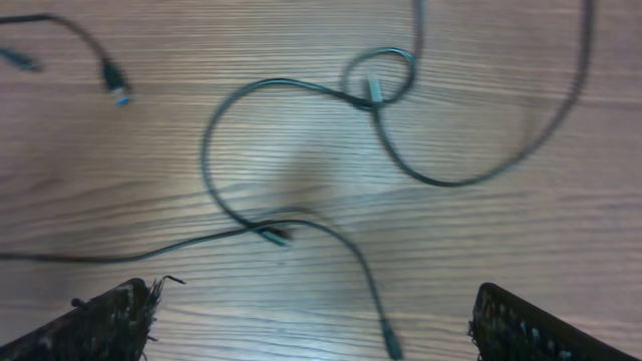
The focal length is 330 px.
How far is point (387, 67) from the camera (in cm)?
30.6
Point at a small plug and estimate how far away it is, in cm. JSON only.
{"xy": [116, 85], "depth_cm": 30.3}
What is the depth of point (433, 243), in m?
0.308
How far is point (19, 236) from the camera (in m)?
0.312
